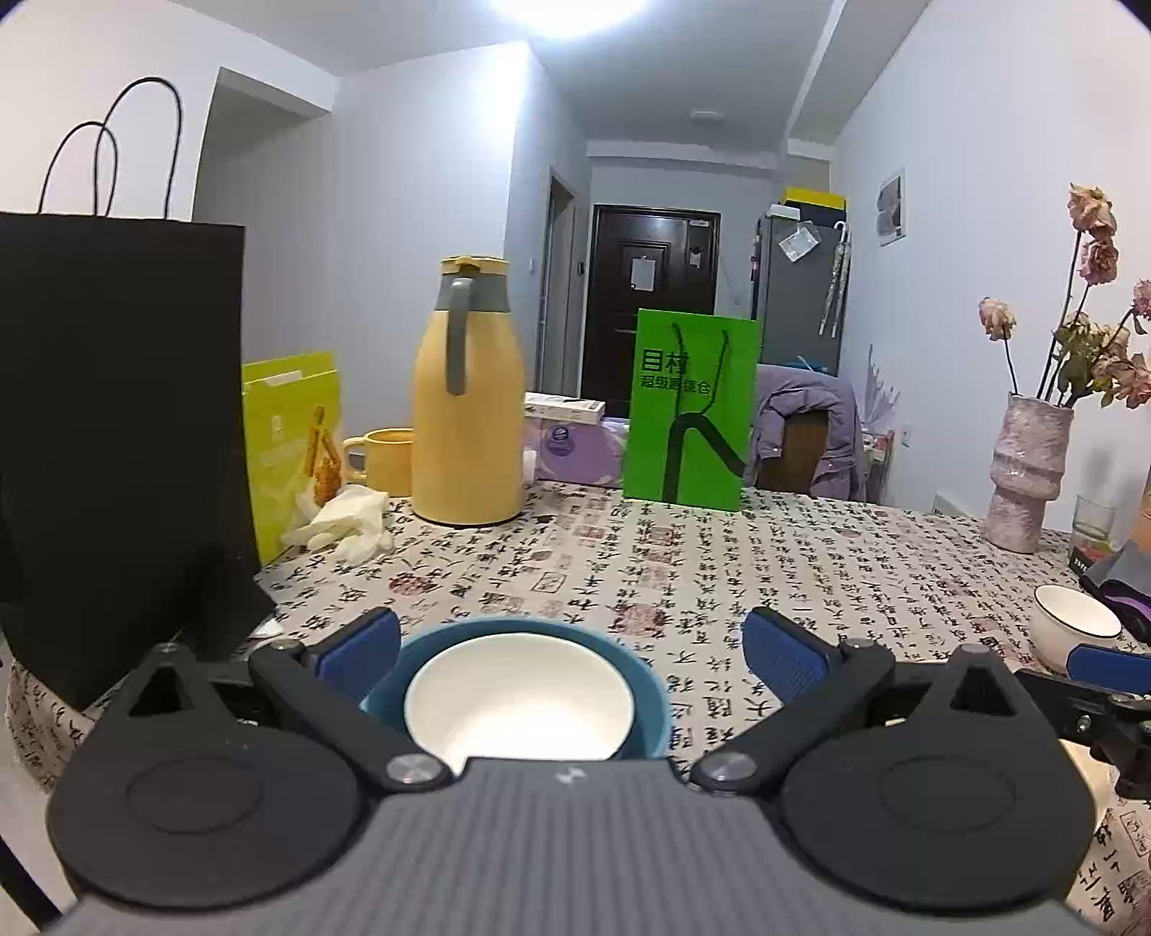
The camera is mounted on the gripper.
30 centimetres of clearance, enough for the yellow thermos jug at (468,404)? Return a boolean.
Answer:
true
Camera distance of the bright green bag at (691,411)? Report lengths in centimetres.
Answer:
~75.5 centimetres
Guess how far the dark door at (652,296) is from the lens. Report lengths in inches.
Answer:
~195.4 inches
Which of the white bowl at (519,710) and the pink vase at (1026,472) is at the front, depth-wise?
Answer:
the white bowl
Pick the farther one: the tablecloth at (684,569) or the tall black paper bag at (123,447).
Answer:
the tablecloth
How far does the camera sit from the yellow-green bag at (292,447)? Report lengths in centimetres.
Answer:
~53.4 centimetres
